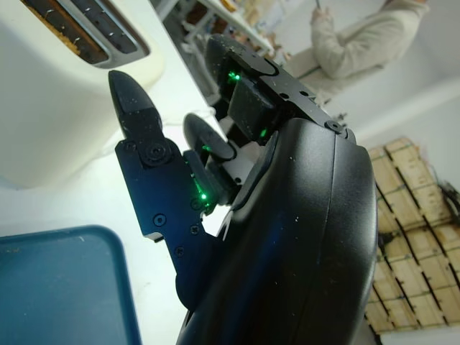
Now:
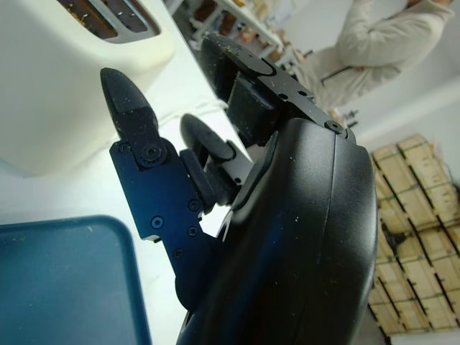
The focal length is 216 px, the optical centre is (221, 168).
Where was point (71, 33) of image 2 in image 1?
[65, 62]
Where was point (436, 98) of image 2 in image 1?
[422, 101]
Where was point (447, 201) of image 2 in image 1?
[433, 202]
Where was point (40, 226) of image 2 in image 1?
[33, 237]
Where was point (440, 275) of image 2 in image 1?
[427, 274]
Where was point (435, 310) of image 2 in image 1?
[422, 308]
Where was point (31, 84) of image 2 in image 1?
[25, 106]
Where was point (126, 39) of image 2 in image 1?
[116, 63]
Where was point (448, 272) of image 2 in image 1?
[434, 270]
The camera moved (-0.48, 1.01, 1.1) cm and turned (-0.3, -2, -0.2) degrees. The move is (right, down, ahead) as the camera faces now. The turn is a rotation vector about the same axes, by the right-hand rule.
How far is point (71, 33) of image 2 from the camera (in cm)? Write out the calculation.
Match in image 1: (65, 62)
Lens distortion: small
Corrected for the turn = (65, 62) rotated by (0.3, 2, 0.2) degrees = (76, 63)
Disparity in y = 63 - 33 = 30 px
Pixels from centre = 63 - 168 = -105 px
Depth = (focal length × move down - pixels from centre × move ahead) / disparity = (216 × 1.01 - (-105) × 1.1) / 30 = (218.16 - (-115.5)) / 30 = 333.66 / 30 = 11.1 cm
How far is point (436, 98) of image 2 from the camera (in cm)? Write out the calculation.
Match in image 1: (422, 101)
Lens distortion: too large to triangulate
Estimated depth ≈ 252.1 cm
